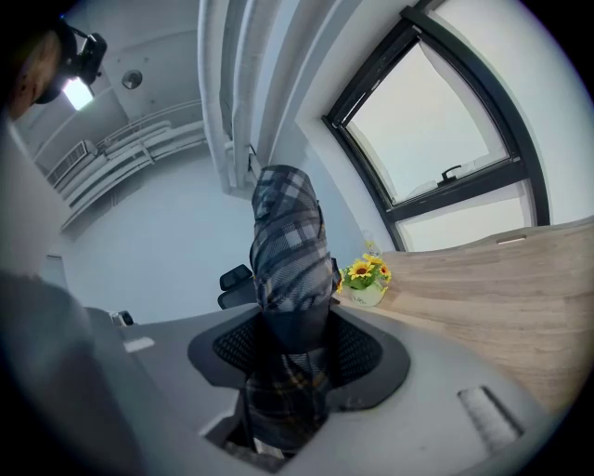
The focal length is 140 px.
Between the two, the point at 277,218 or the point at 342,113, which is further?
the point at 342,113

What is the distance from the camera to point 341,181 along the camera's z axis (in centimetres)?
83.1

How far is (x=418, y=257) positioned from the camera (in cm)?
51.1

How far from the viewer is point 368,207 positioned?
873 mm

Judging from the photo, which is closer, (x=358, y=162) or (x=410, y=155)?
(x=410, y=155)

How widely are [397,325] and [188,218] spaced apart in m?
2.008

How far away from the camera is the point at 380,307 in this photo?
0.407 meters

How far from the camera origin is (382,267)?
0.374 m

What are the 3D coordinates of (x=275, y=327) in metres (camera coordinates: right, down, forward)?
(-0.016, 0.062, 0.083)

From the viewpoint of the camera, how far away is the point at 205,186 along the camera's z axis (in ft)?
5.238

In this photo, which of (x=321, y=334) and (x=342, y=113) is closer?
(x=321, y=334)

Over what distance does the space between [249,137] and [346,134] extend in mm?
759

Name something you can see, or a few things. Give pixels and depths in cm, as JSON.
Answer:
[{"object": "umbrella", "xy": [288, 251], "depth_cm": 9.0}]

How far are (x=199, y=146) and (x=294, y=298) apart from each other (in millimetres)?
2552

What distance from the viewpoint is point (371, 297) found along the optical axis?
0.427 metres

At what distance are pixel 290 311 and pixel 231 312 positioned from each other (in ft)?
0.129

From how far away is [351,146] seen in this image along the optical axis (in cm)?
87.1

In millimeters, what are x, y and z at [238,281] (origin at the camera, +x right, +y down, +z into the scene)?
(-636, 481, 1367)
